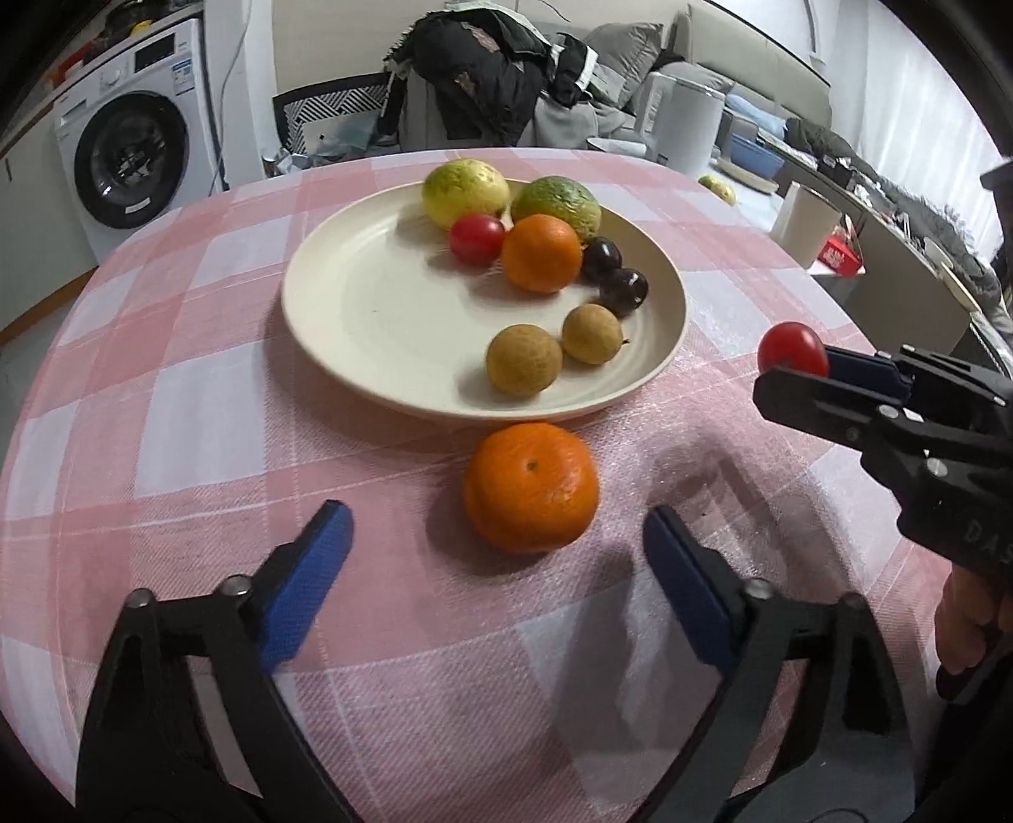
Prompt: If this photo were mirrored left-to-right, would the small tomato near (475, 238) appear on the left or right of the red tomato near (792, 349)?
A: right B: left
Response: A: right

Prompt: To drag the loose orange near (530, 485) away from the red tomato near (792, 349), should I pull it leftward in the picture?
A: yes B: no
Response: A: yes

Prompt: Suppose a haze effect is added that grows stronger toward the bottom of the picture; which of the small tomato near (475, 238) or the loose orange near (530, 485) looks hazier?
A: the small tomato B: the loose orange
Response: B: the loose orange

